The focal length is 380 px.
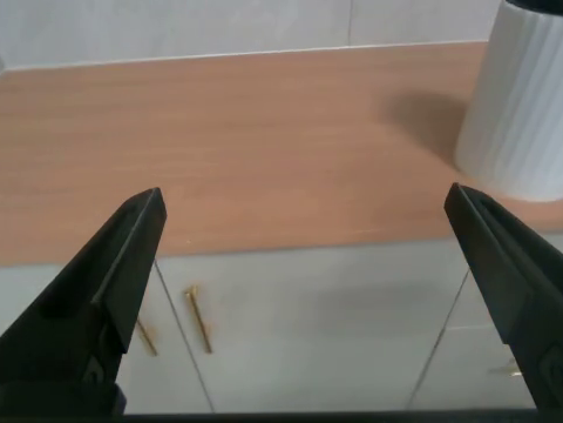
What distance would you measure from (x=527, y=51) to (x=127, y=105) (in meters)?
0.599

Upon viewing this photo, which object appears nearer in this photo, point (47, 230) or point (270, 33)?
point (47, 230)

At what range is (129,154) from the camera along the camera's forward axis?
550 millimetres

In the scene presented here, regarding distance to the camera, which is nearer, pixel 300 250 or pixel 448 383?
pixel 300 250

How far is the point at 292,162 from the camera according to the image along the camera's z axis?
519 millimetres

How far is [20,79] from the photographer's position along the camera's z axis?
802mm

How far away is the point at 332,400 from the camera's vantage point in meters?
0.795

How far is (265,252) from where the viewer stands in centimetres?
43.5

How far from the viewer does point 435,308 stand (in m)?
0.557

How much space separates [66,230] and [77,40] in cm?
58.5

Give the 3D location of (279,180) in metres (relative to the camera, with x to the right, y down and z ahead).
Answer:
(-0.003, -0.039, 0.489)

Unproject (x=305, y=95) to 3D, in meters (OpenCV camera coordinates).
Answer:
(0.042, -0.205, 0.687)

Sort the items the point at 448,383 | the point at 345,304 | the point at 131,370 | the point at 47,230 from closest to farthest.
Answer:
1. the point at 47,230
2. the point at 345,304
3. the point at 131,370
4. the point at 448,383

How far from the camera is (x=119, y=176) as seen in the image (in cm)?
50.9

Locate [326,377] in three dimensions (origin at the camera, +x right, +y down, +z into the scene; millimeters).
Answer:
(83, 308, 710)

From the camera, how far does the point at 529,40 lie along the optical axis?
363 millimetres

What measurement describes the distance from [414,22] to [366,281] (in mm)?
646

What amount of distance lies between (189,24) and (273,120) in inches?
14.82

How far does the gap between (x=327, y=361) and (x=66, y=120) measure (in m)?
0.602

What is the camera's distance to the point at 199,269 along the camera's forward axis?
451 mm

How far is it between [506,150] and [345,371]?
46.4cm

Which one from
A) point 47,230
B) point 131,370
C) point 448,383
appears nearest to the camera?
point 47,230

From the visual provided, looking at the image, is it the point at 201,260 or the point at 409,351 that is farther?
the point at 409,351
